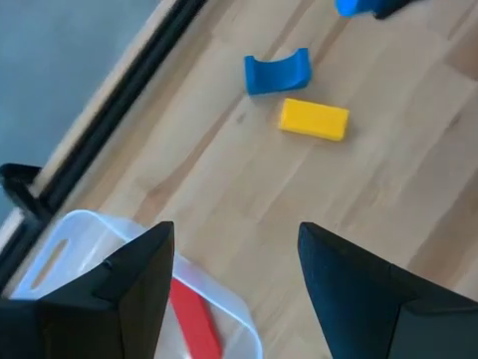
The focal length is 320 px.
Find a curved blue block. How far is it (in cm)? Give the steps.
Pixel: (282, 75)
Opposite edges: (245, 76), (310, 67)
Apparent size = √((310 − 245)² + (76 − 67)²) = 66 px
True size ≈ 6.2 cm
Depth = focal length × true size / apparent size = 320 × 6.2 / 66 = 30.1 cm
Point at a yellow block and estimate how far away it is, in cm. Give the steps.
Pixel: (311, 119)
Opposite edges: (282, 113), (345, 126)
Apparent size = √((345 − 282)² + (126 − 113)²) = 64 px
True size ≈ 6.1 cm
Depth = focal length × true size / apparent size = 320 × 6.1 / 64 = 30.5 cm
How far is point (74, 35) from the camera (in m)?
1.365
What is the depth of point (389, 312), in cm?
6.3
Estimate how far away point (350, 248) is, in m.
0.085
